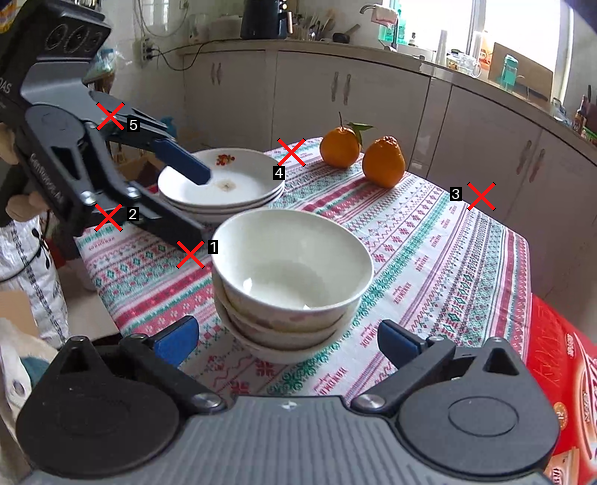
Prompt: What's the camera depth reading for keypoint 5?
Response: Roughly 14.7 cm.

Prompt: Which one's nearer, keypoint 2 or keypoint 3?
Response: Keypoint 2.

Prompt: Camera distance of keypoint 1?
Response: Roughly 30.8 cm.

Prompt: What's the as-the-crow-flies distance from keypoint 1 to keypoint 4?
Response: Roughly 34.9 cm.

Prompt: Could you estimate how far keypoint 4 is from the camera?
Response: Roughly 55.5 cm.

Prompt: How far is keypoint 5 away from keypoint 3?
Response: Roughly 115.3 cm.

